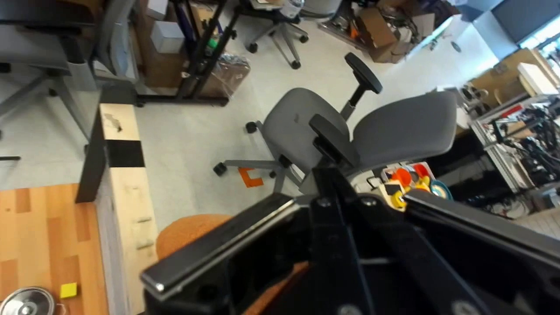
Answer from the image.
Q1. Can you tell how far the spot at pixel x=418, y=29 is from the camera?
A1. Depth: 3.38 m.

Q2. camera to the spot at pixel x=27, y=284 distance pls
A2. Roughly 0.70 m from the viewpoint.

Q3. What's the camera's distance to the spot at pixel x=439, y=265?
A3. It's 0.09 m away.

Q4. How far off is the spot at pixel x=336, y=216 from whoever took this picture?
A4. About 0.12 m from the camera.

